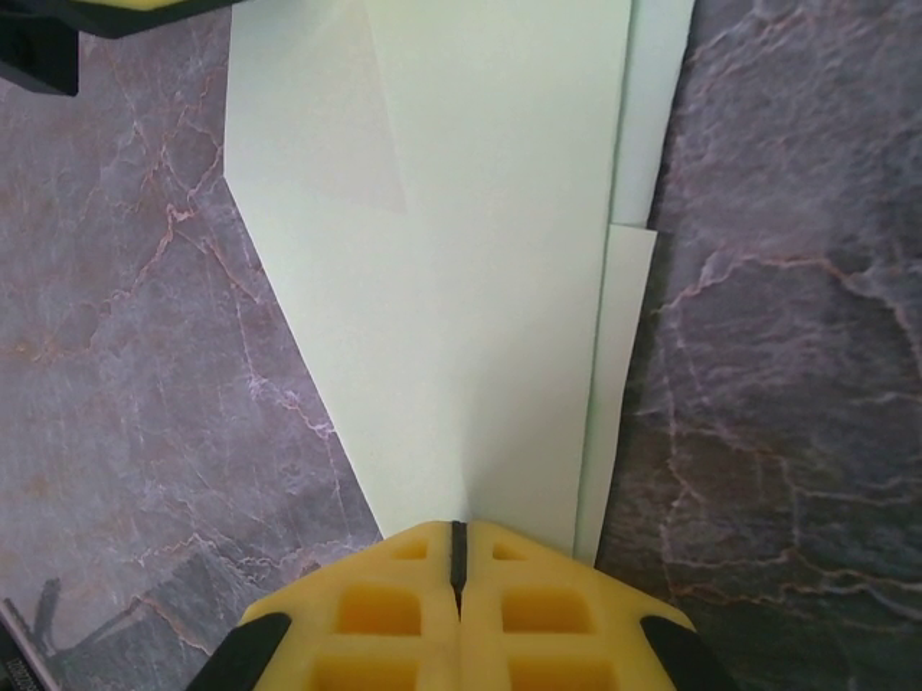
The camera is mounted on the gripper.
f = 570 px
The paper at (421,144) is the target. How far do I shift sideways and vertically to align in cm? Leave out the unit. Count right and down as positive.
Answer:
[-0.7, -6.2]
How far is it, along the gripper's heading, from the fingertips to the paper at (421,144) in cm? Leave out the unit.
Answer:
2.4
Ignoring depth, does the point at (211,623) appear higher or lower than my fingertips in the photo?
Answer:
lower
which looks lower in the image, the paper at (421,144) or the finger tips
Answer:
the finger tips
